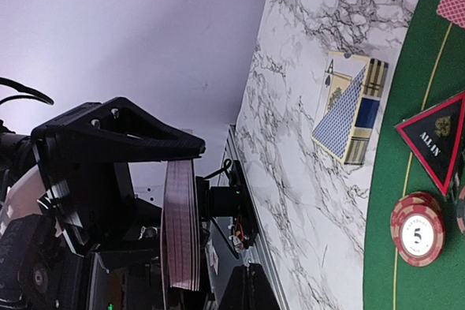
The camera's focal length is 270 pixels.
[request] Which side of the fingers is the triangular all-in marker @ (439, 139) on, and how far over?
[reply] 0.114 m to the right
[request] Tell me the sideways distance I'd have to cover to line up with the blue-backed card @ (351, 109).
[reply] 0.085 m to the right
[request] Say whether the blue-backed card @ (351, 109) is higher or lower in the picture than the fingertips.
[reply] higher
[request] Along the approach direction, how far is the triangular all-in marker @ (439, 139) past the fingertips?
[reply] 0.058 m
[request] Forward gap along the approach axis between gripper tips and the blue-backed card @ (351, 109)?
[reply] 0.136 m
